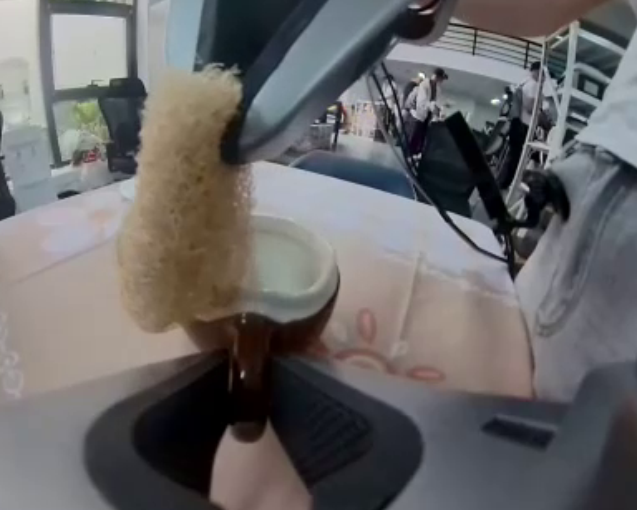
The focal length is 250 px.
From the camera's point of view, is point (335, 9) or point (128, 7) farther away?
[a] point (128, 7)
[b] point (335, 9)
Answer:
a
Estimate the camera's range to the loofah near (184, 203).
[a] 62 mm
[b] 38 mm
Answer:
a
What's the depth to point (349, 321)?
[a] 199 mm
[b] 341 mm
Answer:
a
Can you measure point (335, 9) to point (90, 246)?
[a] 139 mm
[b] 289 mm
Answer:
b
How far is point (38, 311) located from the loofah near (184, 203)?
[a] 309 mm
[b] 194 mm
[c] 491 mm
Answer:
b
What's the z-distance of point (38, 311) from the camera?
[a] 199 mm
[b] 117 mm
Answer:
b
How far from point (189, 218) is point (128, 7)?
[a] 3096 mm
[b] 1753 mm
[c] 5468 mm
[d] 9657 mm
Answer:
a
How much extra distance from the camera does point (90, 246) have compared with point (189, 218)?
[a] 36 mm
[b] 83 mm
[c] 55 mm
[d] 127 mm
Answer:
d
